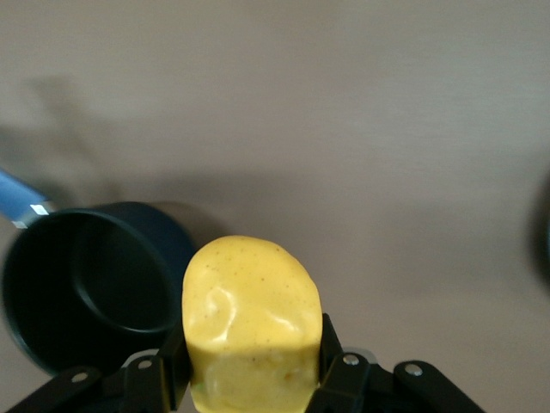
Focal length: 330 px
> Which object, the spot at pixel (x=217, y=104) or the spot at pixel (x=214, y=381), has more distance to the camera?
the spot at pixel (x=217, y=104)
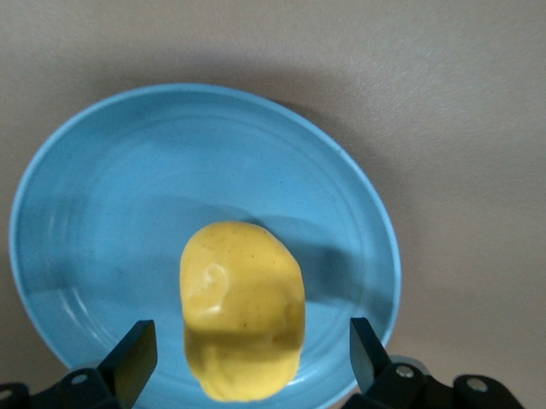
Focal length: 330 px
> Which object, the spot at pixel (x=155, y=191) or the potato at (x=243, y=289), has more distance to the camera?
the spot at pixel (x=155, y=191)
